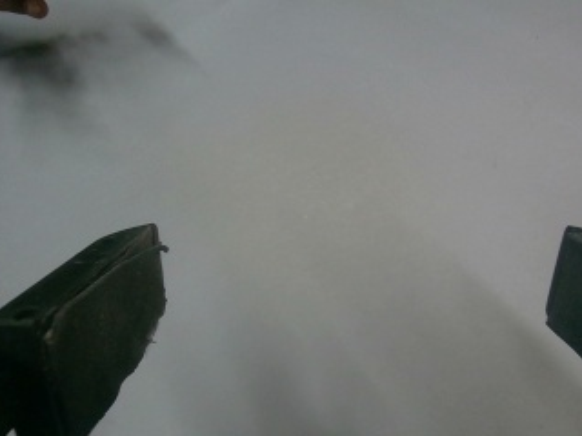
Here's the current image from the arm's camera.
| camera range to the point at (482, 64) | 28.7 centimetres |
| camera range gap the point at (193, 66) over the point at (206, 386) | 16.2 centimetres |
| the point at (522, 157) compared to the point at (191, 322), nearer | the point at (191, 322) |
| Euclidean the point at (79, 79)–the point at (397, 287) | 29.3 centimetres |
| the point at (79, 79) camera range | 31.8 centimetres |
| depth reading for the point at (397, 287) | 17.4 centimetres |
